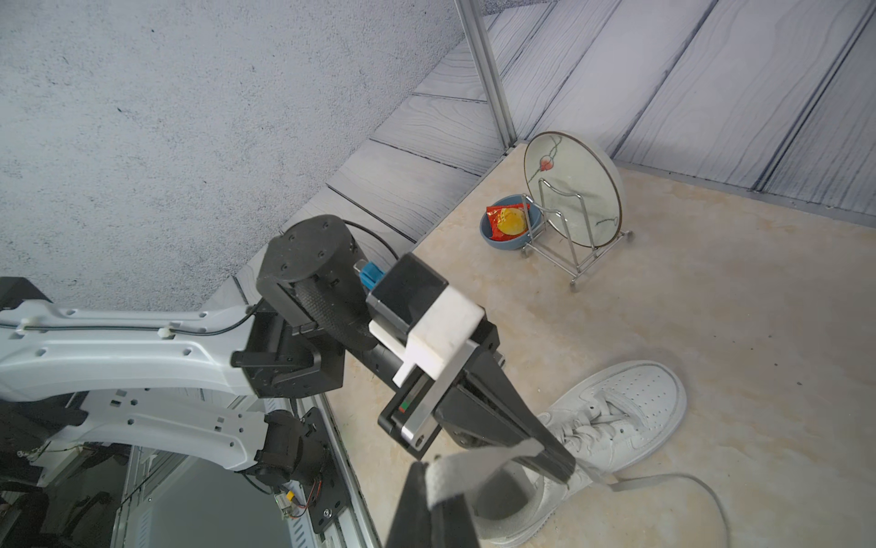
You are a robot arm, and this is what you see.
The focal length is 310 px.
If each half of the frame held a separate inventory, which half's inventory, left or right, would contain the shoe? Right.
Splitting the photo down the middle, which half would be wrong to throw away if the shoe is needed, right or left? Right.
